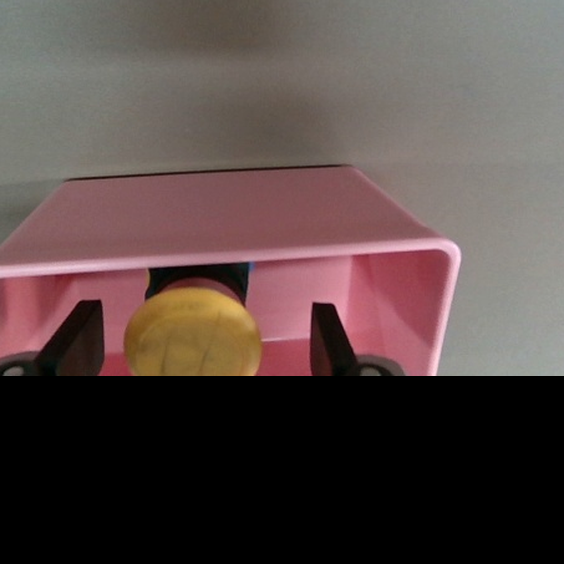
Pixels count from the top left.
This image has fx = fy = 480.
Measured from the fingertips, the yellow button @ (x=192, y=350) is 3.4 cm away.
